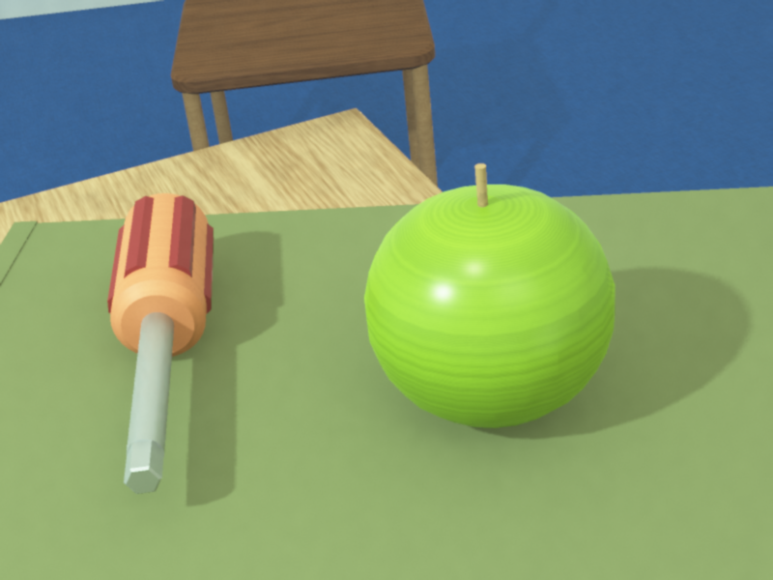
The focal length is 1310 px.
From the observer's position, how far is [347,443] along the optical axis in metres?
0.326

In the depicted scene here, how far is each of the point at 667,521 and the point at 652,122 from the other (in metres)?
2.645

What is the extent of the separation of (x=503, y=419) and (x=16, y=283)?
0.177 meters

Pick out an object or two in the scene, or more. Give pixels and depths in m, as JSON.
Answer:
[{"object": "screwdriver", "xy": [158, 314], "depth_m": 0.350}]

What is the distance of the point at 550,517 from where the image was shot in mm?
297

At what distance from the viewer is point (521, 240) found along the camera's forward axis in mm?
296

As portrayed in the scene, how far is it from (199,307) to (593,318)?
4.41 inches

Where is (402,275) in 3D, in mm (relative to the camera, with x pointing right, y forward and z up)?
(4, 301, 3)

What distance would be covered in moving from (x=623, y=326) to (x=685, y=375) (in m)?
0.027

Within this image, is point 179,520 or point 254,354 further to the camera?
point 254,354

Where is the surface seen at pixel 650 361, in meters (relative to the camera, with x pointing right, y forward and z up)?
(0.069, 0.342, -0.019)

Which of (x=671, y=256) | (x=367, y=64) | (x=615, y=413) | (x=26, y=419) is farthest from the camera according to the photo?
(x=367, y=64)

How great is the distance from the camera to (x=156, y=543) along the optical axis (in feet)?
0.990

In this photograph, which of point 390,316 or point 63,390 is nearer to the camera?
point 390,316

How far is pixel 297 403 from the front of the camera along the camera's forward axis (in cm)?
34.1

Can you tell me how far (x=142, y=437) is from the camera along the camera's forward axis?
12.05 inches

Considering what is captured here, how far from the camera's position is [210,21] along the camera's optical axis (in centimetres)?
233.5

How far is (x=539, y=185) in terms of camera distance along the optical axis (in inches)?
104.90
